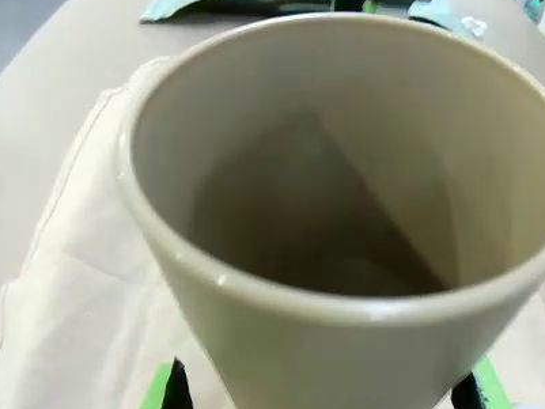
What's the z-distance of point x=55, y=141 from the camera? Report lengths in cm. 33.8 centimeters
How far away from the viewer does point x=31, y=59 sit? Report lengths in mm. 424 millimeters
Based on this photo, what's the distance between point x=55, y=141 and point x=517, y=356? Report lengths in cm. 33.2 centimeters
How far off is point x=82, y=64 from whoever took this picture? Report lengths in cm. 41.7 centimeters
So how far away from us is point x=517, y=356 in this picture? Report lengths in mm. 225 millimeters
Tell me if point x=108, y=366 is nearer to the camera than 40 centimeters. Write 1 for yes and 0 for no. 1
